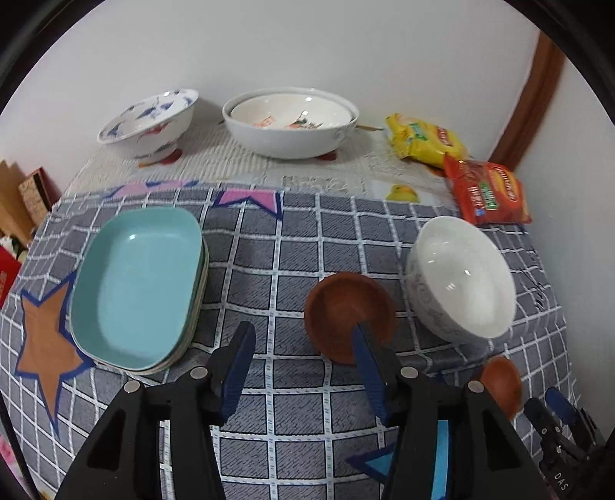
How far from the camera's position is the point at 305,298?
20.6 centimetres

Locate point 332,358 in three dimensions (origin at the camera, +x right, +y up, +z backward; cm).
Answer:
(2.0, -6.3, -15.6)

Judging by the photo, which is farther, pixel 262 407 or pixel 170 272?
pixel 170 272

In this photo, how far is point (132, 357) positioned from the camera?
14.8cm

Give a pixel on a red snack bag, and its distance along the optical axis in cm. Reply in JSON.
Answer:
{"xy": [488, 192], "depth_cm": 25.4}

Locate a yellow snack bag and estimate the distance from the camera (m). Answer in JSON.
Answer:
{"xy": [423, 139], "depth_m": 0.308}

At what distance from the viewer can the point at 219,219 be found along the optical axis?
23.8 cm

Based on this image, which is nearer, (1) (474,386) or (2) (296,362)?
(1) (474,386)

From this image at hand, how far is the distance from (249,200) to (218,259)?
0.081 m

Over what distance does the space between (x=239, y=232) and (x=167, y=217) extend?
0.250 ft

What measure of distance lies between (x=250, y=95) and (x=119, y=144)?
224mm

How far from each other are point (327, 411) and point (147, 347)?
6.09 inches

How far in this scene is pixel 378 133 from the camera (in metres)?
0.390

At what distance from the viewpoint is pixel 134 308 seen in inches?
6.77

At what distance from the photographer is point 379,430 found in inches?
5.86

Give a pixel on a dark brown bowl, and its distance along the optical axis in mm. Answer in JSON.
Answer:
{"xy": [346, 303], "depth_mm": 189}

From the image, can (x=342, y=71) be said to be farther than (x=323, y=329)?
Yes

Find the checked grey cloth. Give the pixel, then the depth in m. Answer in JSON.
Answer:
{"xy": [291, 239], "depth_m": 0.237}

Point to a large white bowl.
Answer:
[291,127]

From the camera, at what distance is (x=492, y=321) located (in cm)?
16.3

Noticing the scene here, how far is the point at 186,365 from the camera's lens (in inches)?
6.09

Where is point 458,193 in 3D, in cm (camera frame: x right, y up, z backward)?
(21.8, 10.5, -27.0)
